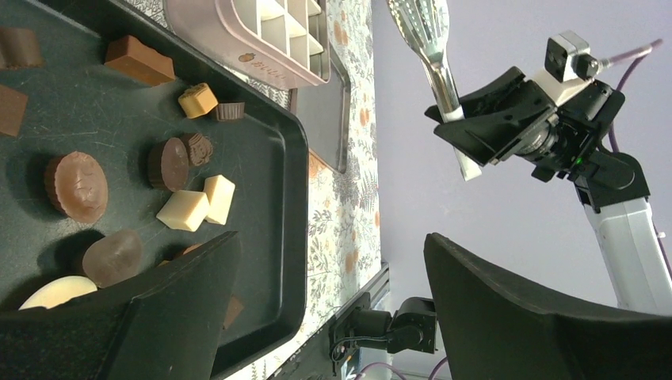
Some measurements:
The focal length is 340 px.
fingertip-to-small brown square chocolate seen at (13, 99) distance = 15.1 centimetres
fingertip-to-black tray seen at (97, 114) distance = 16.0 centimetres
